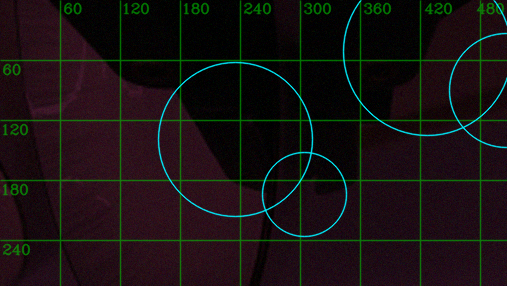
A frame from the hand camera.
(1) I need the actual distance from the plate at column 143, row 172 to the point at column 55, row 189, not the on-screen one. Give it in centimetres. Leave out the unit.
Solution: 4.0
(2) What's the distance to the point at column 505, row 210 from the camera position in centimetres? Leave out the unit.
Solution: 18.7
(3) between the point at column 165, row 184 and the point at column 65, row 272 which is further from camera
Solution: point at column 65, row 272
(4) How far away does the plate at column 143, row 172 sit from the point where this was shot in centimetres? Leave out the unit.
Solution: 21.5
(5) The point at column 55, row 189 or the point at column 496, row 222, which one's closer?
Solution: point at column 496, row 222
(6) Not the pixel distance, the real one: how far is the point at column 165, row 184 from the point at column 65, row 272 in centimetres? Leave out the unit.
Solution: 19.4
